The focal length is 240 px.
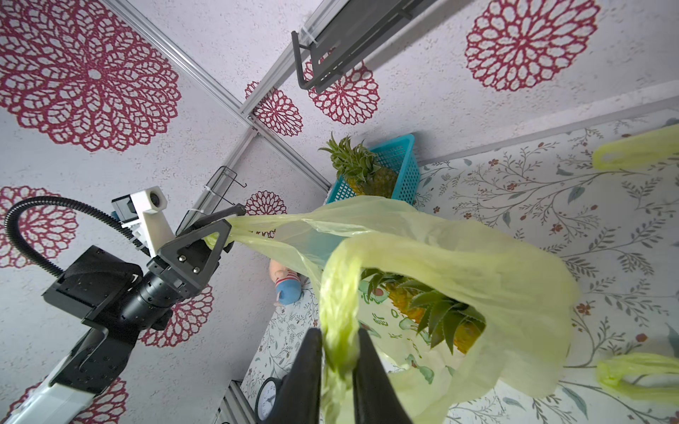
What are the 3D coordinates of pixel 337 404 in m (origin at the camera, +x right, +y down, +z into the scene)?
(0.000, 0.062, 0.080)

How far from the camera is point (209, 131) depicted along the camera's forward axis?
0.786 m

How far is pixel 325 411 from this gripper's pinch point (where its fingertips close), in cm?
2.1

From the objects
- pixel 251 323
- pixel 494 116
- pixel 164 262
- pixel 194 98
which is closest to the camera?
pixel 164 262

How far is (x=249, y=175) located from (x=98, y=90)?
429mm

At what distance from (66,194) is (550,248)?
101.3cm

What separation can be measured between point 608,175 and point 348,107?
0.524 meters

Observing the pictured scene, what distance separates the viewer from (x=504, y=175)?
1.559 feet

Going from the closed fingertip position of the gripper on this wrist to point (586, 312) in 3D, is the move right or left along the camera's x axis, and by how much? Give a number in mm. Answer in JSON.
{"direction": "right", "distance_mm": 316}

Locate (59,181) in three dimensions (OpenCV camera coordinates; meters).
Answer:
(-0.670, -0.060, 0.574)

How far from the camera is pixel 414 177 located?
23.97 inches

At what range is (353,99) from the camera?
62.5 cm

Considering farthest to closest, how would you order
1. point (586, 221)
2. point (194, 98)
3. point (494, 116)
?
point (194, 98) > point (494, 116) > point (586, 221)

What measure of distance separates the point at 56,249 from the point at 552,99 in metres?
1.115

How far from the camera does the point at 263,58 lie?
628mm

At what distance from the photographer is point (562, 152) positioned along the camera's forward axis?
0.419 meters

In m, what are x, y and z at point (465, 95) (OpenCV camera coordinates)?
(0.275, -0.222, 0.505)

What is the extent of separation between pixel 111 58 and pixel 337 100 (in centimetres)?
62.6

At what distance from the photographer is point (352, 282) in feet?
0.299

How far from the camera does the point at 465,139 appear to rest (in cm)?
59.1

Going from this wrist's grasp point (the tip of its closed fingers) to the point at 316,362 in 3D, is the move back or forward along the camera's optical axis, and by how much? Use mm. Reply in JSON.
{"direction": "back", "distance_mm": 20}

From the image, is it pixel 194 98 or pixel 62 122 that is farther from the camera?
pixel 194 98

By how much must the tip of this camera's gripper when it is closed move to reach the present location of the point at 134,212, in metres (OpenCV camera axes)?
(-0.243, -0.045, 0.190)

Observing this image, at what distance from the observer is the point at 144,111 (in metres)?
0.683

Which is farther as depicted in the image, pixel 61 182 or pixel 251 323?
pixel 251 323

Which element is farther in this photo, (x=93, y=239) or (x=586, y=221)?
(x=93, y=239)

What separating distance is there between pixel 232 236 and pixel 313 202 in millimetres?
720
